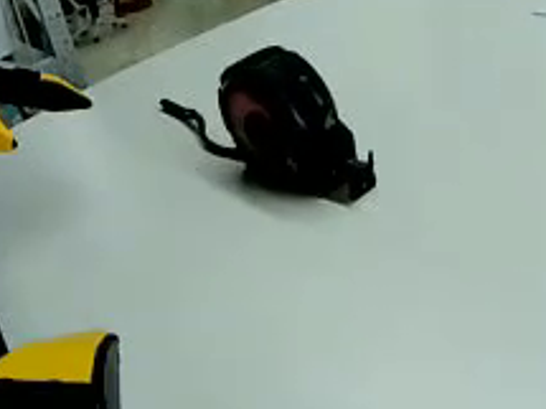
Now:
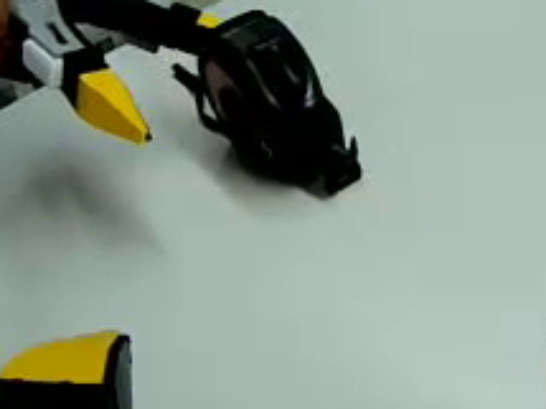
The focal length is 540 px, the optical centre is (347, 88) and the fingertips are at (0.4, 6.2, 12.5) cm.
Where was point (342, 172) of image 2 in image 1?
[361, 182]
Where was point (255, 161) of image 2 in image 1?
[274, 178]
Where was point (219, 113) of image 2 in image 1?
[239, 137]
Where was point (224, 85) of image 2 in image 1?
[251, 110]
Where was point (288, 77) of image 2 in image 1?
[316, 101]
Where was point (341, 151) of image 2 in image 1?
[357, 164]
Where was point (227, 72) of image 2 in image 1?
[255, 99]
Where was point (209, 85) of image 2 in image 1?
[230, 113]
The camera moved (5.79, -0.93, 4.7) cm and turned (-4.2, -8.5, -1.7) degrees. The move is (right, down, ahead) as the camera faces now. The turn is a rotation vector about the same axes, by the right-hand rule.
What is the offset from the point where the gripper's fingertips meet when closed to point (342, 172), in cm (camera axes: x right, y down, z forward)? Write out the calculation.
Match in image 1: (361, 182)
Lens distortion: small
With the camera's turn undone = (361, 182) rotated by (4.2, 8.5, 1.7) degrees = (439, 144)
Disparity in x = 439 - 342 = 97 px
Pixels from centre = 439 - 347 = 92 px
Depth = (focal length * move right - pixels from centre * move ahead) / disparity = (540 * 5.79 - 92 * 4.7) / 97 = (3126.6 - 432.4) / 97 = 2694.2 / 97 = 27.8 cm
Right of the camera = (x - centre x) * depth / focal length = (342 - 347) * 27.8 / 540 = -0.3 cm
Down from the camera = (y - centre y) * depth / focal length = (172 - 88) * 27.8 / 540 = 4.3 cm
From the fingertips = (right, down, depth) - fingertips = (-0.3, 4.3, 27.8) - (0.4, 6.2, 12.5) = (-0.7, -1.9, 15.3) cm
Would the fingertips close on that exact spot? no
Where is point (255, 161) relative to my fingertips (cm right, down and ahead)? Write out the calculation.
Match in image 1: (274, 178)
Lens distortion: small
With the camera's turn undone = (274, 178) rotated by (4.2, 8.5, 1.7) degrees = (353, 136)
Disparity in x = 353 - 255 = 98 px
Pixels from centre = 353 - 347 = 6 px
Depth = (focal length * move right - pixels from centre * move ahead) / disparity = (540 * 5.79 - 6 * 4.7) / 98 = (3126.6 - 28.2) / 98 = 3098.4 / 98 = 31.6 cm
Right of the camera ≈ -5.5 cm
Down from the camera ≈ 4.4 cm
From the fingertips = (right, down, depth) - fingertips = (-5.5, 4.4, 31.6) - (0.4, 6.2, 12.5) = (-5.9, -1.8, 19.1) cm
Would the fingertips close on that exact spot? no
